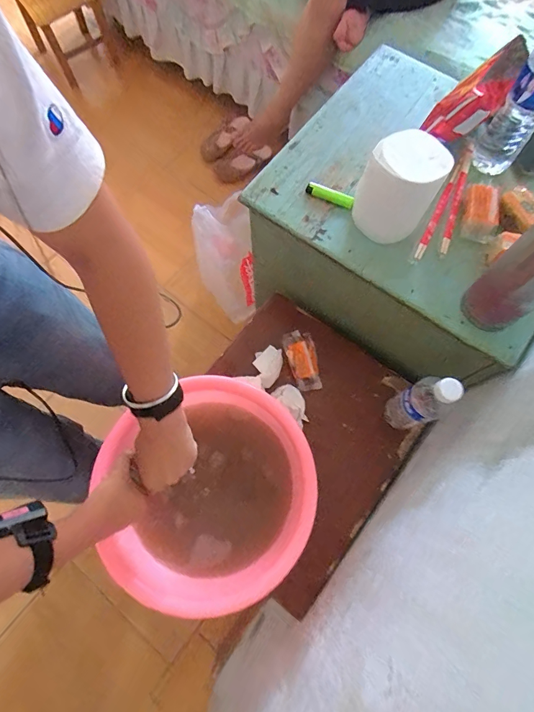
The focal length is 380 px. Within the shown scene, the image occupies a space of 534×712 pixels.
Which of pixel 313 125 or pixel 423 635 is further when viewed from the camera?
pixel 313 125

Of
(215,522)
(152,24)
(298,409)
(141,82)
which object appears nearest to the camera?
(215,522)

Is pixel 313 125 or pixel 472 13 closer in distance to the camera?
pixel 313 125

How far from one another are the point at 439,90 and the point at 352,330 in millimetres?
465

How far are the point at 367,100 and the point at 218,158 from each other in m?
0.917

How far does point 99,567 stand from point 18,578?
0.854 metres

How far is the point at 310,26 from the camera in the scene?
1145mm

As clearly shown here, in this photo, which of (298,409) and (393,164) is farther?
(298,409)

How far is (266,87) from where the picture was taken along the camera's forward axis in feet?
4.517

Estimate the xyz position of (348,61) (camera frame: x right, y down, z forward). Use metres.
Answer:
(0.246, -0.885, 1.145)

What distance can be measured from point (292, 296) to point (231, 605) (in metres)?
0.547

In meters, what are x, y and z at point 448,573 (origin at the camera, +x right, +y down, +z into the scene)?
(0.174, 0.209, 0.366)

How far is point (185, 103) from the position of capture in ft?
5.362

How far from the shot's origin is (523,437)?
0.405 meters

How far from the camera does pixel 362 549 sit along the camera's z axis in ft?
1.951

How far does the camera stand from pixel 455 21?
1.052 metres

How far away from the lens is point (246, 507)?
634mm

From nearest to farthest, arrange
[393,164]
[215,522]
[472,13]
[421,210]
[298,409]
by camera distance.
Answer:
[393,164] < [421,210] < [215,522] < [298,409] < [472,13]

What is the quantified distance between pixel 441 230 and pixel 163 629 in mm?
1175

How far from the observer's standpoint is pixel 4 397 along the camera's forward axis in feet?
1.882

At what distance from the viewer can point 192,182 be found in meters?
1.546

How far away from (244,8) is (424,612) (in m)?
1.643

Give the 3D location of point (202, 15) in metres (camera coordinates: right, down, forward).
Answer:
(-0.226, -1.196, 1.339)
